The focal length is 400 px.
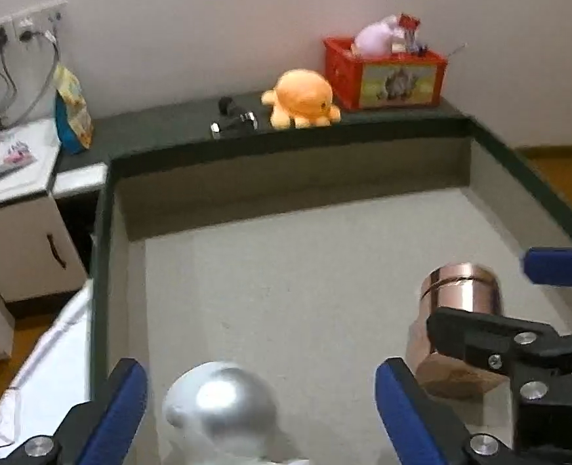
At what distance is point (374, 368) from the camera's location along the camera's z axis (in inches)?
7.46

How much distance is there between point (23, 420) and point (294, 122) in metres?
0.909

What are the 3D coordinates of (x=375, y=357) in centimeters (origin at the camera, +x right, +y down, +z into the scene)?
(4.6, 6.3, 19.4)

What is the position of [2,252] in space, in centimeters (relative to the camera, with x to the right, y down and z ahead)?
(-70.9, 4.1, 83.6)

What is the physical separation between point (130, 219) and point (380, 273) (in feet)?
0.531

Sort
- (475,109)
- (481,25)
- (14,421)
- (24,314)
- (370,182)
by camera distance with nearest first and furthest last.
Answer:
(14,421)
(370,182)
(24,314)
(481,25)
(475,109)

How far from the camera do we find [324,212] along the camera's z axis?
275 mm

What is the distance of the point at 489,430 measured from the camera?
0.161 meters

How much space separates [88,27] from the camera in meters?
0.897

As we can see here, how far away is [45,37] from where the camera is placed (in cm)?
85.5

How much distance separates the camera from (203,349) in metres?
0.196

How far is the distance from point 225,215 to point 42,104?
1.028 meters

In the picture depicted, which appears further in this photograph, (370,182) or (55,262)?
(55,262)

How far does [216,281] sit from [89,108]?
105.6 centimetres

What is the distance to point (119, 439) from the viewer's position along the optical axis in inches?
3.35

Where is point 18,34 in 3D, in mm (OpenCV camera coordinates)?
(-705, -554, 817)

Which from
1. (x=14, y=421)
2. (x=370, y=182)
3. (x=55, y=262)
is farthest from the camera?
(x=55, y=262)

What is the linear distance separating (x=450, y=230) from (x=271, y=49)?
1.012 meters

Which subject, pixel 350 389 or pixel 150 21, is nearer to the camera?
pixel 350 389

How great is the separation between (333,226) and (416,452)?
195mm

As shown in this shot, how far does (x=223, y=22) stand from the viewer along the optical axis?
1015 millimetres

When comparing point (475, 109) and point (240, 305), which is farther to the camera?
point (475, 109)

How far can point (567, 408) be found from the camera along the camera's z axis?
6.9cm
